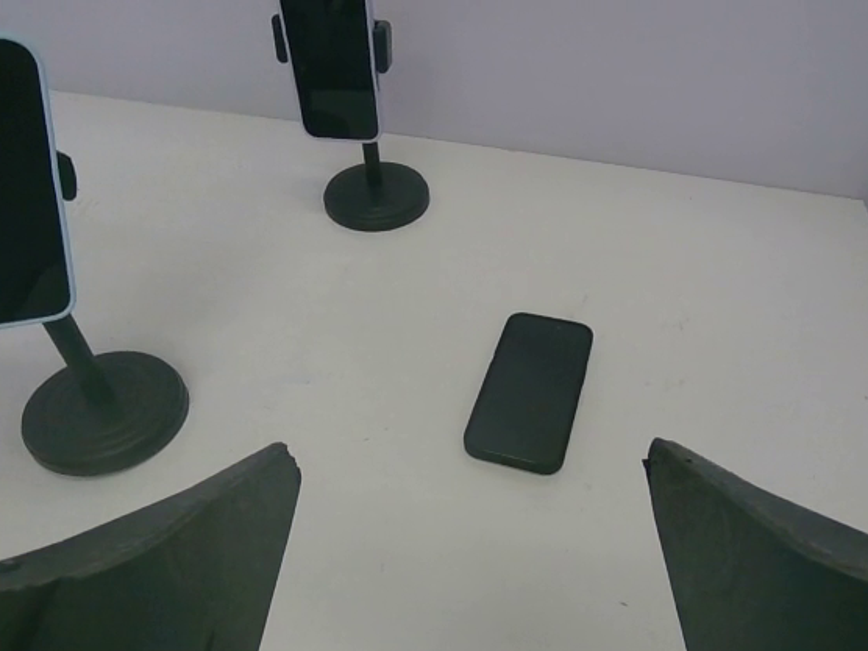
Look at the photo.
Input: fingertips—the phone stand near (110, 409) distance?
Output: 0.404 meters
Input: How far past the fingertips, in the pointing direction, is the dark phone near (24, 258)?
Output: 0.189 meters
Input: What is the lateral distance, with direction, from the gripper tips to the dark phone near (24, 258)?
Output: 0.255 meters left
